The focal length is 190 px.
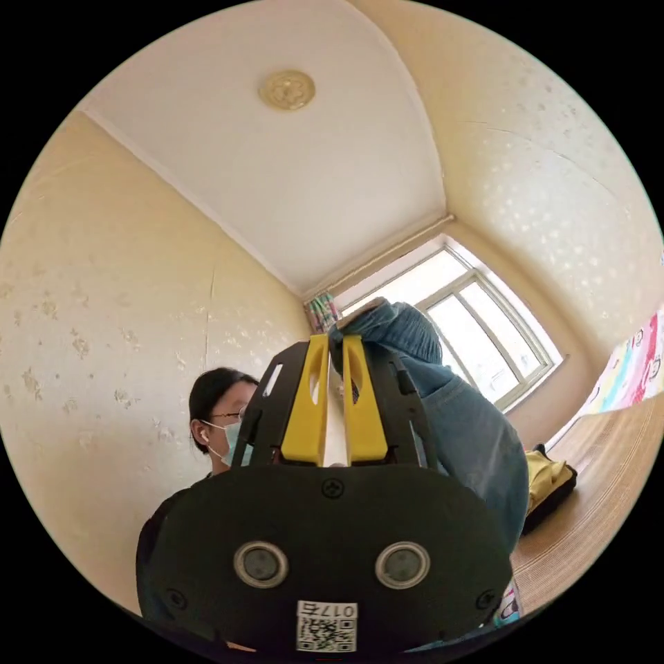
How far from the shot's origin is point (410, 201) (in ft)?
5.883

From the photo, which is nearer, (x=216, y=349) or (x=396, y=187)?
(x=216, y=349)

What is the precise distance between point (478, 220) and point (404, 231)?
35.68 inches

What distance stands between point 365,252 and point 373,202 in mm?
637

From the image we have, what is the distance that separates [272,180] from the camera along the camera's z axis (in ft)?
4.262

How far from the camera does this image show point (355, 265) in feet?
7.447

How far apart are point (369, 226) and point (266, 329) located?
164.1cm

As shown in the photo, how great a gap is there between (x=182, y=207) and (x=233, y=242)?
586mm

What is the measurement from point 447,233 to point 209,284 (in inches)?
98.12

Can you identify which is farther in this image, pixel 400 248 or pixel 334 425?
pixel 400 248

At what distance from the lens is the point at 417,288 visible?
6.919ft

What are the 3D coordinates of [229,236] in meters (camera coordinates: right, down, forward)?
(-0.951, -0.947, 1.514)

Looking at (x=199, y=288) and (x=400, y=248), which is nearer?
(x=199, y=288)

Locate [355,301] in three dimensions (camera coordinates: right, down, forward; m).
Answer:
(0.310, -0.476, 2.465)

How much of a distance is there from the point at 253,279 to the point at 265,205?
70.7 cm

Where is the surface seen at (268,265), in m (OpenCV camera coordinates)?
(-0.696, -0.808, 2.002)

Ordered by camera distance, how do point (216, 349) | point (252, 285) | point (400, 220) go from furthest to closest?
point (400, 220) → point (252, 285) → point (216, 349)

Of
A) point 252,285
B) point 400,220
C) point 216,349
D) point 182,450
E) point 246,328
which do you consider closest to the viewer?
point 182,450

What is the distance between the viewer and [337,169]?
137.7 cm

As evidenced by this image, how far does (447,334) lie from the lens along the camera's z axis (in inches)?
69.03

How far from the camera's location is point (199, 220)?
3.749 feet

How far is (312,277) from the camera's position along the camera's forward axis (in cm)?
235.4

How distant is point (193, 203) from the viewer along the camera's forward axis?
114.0 centimetres
